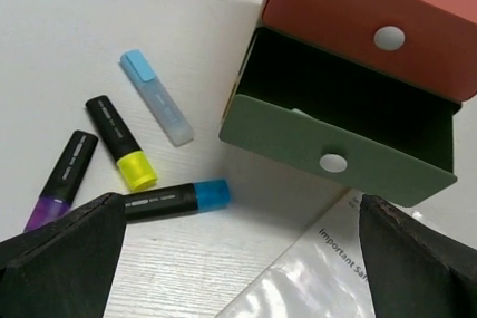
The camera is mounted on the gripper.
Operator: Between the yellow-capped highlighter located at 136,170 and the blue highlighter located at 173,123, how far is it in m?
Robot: 0.066 meters
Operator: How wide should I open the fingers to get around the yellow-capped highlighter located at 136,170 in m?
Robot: 0.025 meters
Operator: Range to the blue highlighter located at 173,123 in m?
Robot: 0.440 meters
